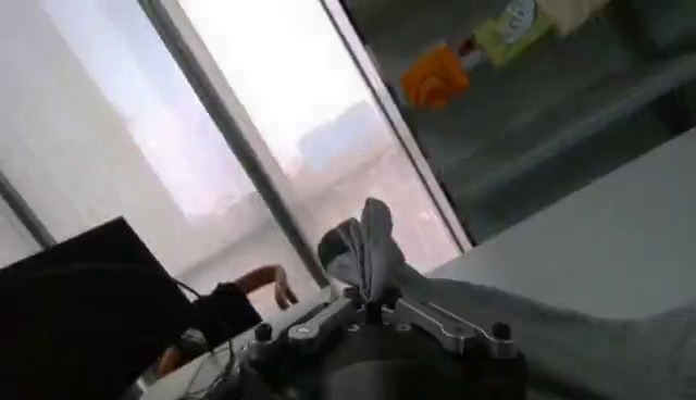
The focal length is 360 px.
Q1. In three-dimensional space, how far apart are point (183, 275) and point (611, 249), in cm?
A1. Roughly 201.6 centimetres.

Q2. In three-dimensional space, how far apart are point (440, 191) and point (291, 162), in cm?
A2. Roughly 93.0 centimetres.

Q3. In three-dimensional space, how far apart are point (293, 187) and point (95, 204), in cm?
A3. Roughly 110.3 centimetres.

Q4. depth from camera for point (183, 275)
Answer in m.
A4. 1.986 metres or so.

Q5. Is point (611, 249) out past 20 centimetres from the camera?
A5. yes

